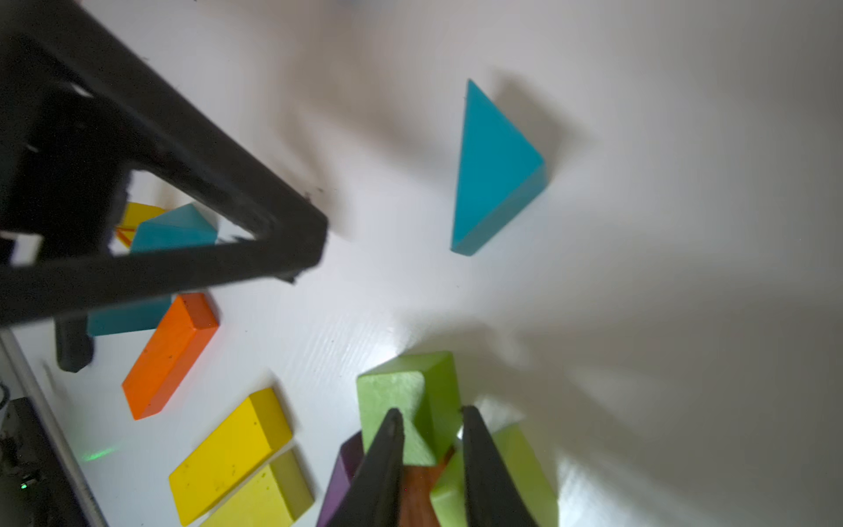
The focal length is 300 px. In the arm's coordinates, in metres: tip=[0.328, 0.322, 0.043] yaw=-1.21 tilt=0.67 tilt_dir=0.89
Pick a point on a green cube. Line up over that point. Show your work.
Green cube: at (537, 492)
Where the gripper would land: (430, 423)
Gap right in the image: about 0.032 m
Gap up in the image: about -0.025 m
Image right, in the arm's axes = (cos(yaw), sin(yaw)) = (cos(-1.21), sin(-1.21)) = (0.353, -0.936)
Image up, in the arm's axes = (-sin(yaw), cos(yaw)) = (0.936, 0.353)
Move = gap right * image right + gap up * image up = 0.032 * (0.353, -0.936) + (-0.025) * (0.936, 0.353) = (-0.012, -0.039) m
Goal = tip + move = (0.328, 0.322) + (-0.012, -0.039) = (0.316, 0.283) m
Distance to move = sqrt((-0.012)^2 + (-0.039)^2) = 0.041 m
Lined up before the move (within 0.02 m)? 0.041 >= 0.02, so no
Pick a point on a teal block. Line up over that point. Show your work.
Teal block: at (502, 165)
Where the gripper would land: (430, 423)
Gap right in the image: about 0.025 m
Gap up in the image: about 0.080 m
Image right, in the arm's axes = (cos(yaw), sin(yaw)) = (cos(-1.21), sin(-1.21)) = (0.353, -0.936)
Image up, in the arm's axes = (-sin(yaw), cos(yaw)) = (0.936, 0.353)
Move = gap right * image right + gap up * image up = 0.025 * (0.353, -0.936) + 0.080 * (0.936, 0.353) = (0.084, 0.005) m
Goal = tip + move = (0.328, 0.322) + (0.084, 0.005) = (0.412, 0.327) m
Distance to move = sqrt(0.084^2 + 0.005^2) = 0.084 m
Lined up before the move (within 0.02 m)? 0.084 >= 0.02, so no
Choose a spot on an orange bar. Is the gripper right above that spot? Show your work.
Orange bar: at (189, 324)
Where the gripper would land: (430, 423)
Gap right in the image: about -0.160 m
Gap up in the image: about 0.022 m
Image right, in the arm's axes = (cos(yaw), sin(yaw)) = (cos(-1.21), sin(-1.21)) = (0.353, -0.936)
Image up, in the arm's axes = (-sin(yaw), cos(yaw)) = (0.936, 0.353)
Move = gap right * image right + gap up * image up = -0.160 * (0.353, -0.936) + 0.022 * (0.936, 0.353) = (-0.036, 0.158) m
Goal = tip + move = (0.328, 0.322) + (-0.036, 0.158) = (0.292, 0.480) m
Distance to move = sqrt((-0.036)^2 + 0.158^2) = 0.162 m
Lined up (within 0.02 m)? 0.162 >= 0.02, so no
